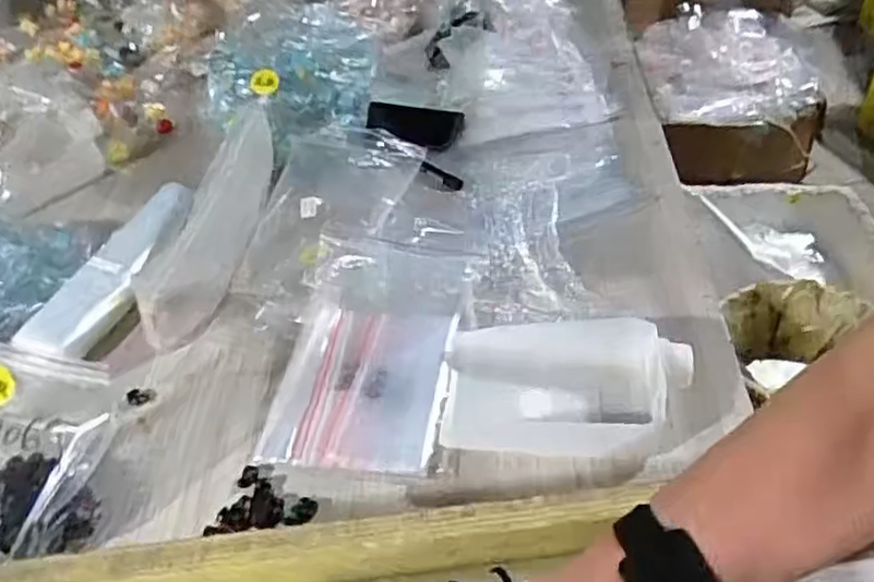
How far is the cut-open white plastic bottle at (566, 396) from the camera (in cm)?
60.5
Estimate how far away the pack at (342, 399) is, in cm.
63.1
